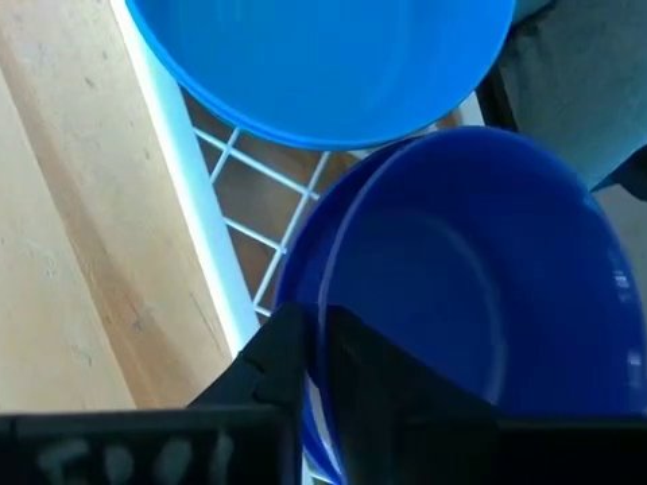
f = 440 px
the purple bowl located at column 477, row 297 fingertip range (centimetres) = 7.4
